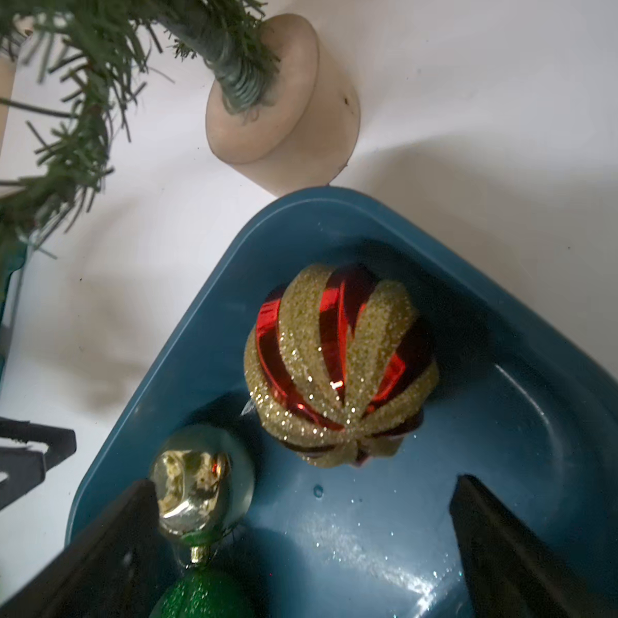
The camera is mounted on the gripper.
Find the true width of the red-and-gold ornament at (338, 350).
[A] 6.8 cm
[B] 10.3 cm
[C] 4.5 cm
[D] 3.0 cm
A
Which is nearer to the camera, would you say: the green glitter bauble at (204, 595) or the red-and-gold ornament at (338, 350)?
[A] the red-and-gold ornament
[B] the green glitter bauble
A
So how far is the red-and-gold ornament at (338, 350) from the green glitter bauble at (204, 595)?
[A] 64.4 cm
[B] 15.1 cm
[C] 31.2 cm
B
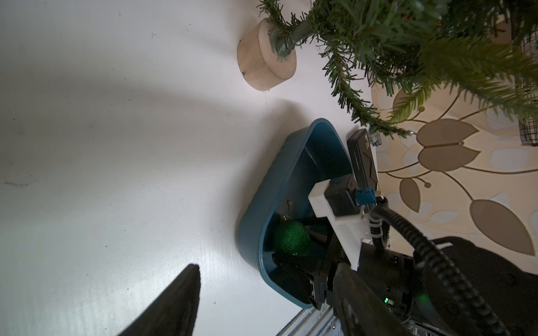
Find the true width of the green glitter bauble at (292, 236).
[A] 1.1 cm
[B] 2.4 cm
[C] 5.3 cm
C
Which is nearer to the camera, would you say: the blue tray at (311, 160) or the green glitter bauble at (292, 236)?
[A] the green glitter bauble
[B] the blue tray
A
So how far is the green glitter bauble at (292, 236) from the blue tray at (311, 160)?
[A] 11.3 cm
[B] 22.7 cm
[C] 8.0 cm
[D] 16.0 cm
D
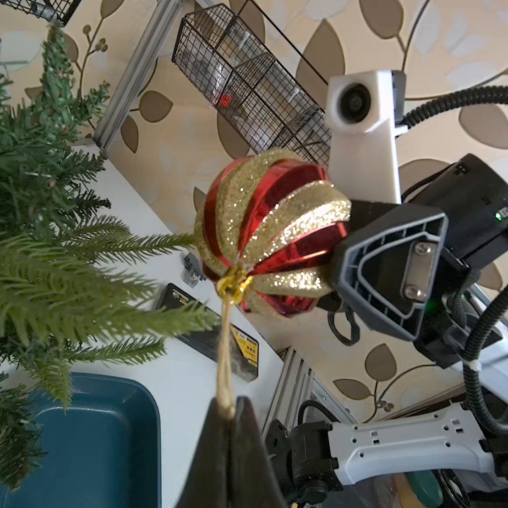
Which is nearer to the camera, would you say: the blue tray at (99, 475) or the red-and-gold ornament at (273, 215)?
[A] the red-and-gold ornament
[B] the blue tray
A
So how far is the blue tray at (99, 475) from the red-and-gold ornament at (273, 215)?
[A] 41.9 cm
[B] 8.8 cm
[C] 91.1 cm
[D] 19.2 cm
A
